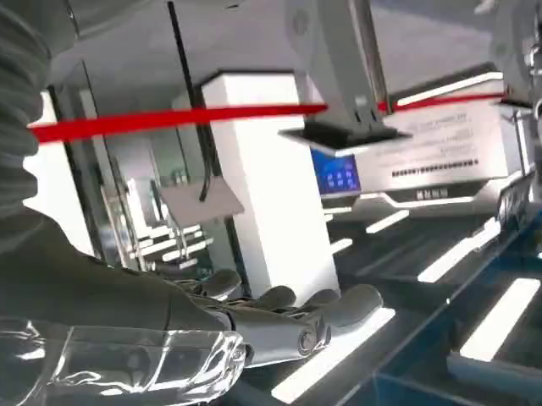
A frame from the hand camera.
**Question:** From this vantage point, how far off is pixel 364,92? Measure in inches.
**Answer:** Estimated at 59.5 in.

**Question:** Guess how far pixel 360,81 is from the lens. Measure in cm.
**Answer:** Roughly 150.6 cm.

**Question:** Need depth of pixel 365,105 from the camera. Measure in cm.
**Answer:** Roughly 150.1 cm from the viewpoint.

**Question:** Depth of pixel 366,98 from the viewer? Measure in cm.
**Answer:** Estimated at 150.9 cm.

